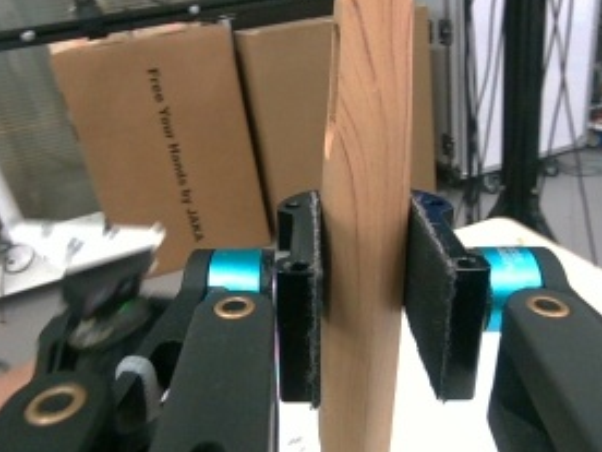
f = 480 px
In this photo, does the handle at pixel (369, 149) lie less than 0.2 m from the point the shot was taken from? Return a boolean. True
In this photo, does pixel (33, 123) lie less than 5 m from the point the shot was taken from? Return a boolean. True
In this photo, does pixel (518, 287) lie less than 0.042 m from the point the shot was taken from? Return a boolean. False
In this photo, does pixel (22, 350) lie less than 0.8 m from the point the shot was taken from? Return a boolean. False
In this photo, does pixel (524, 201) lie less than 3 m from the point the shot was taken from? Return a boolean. True
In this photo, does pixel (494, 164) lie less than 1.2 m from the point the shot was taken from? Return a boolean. False
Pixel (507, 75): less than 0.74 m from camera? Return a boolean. False
